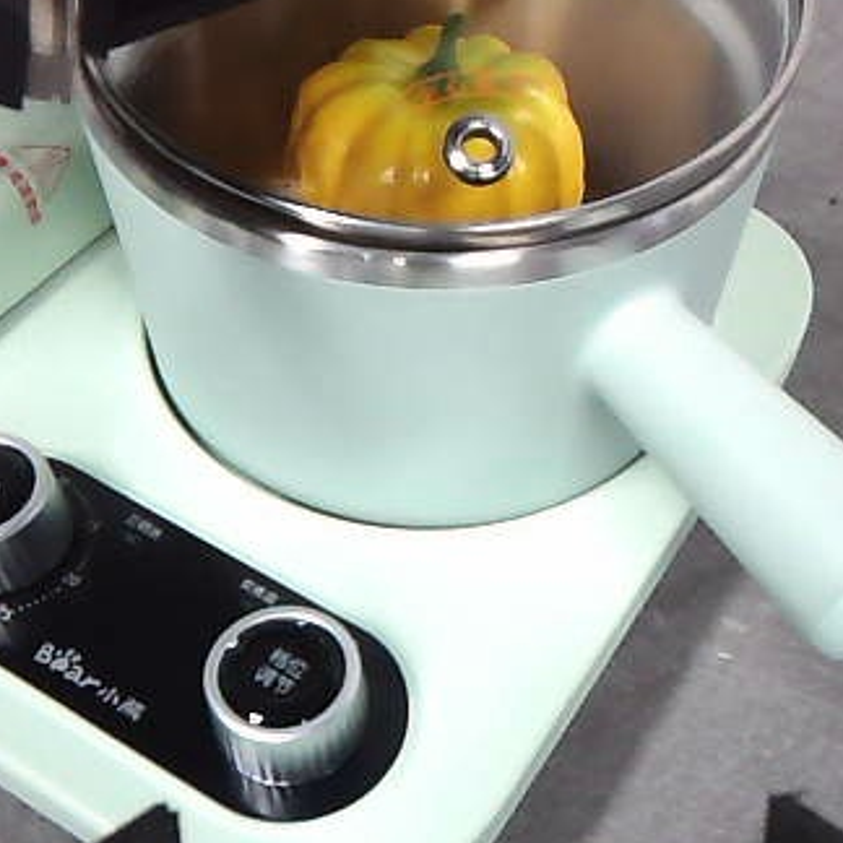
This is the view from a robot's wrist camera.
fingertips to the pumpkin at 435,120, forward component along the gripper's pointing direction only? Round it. About 21 centimeters.
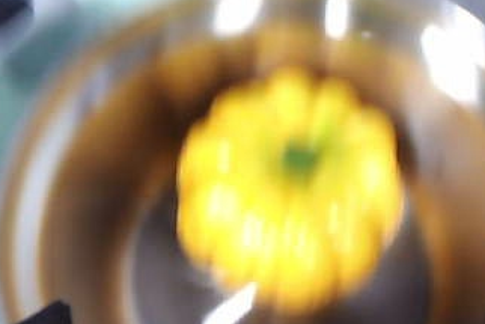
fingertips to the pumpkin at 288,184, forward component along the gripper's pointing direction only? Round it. About 10 centimeters.
